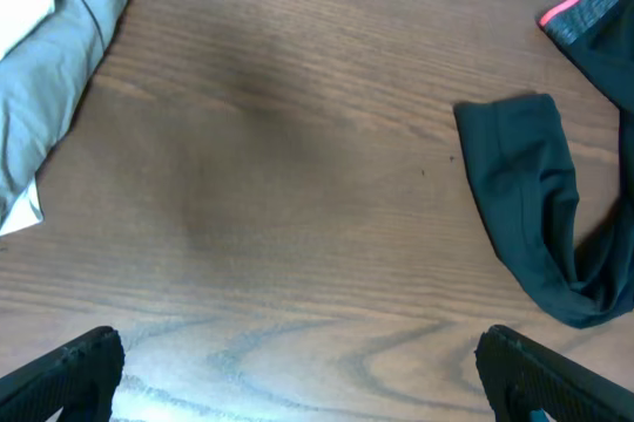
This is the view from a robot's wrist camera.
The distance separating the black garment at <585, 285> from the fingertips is 39 centimetres.
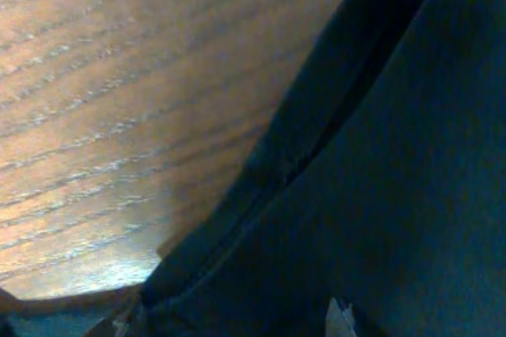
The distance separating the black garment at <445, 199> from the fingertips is 6 centimetres.
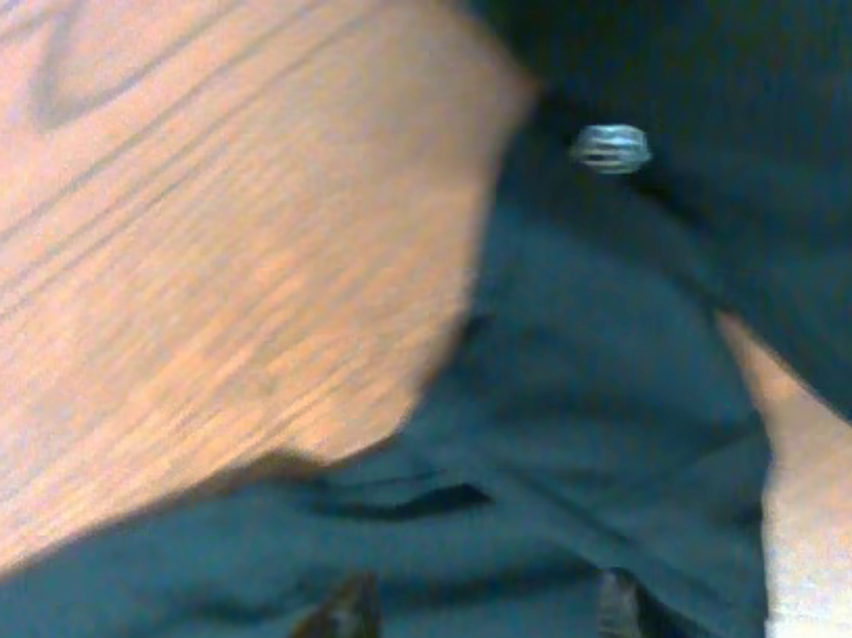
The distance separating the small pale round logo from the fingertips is 16 centimetres.
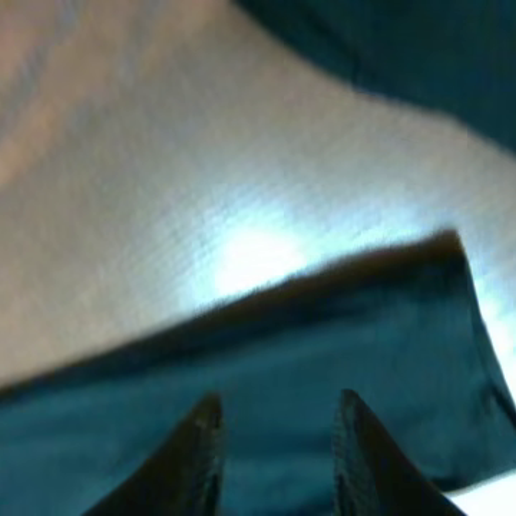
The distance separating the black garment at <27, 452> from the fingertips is 21 centimetres.
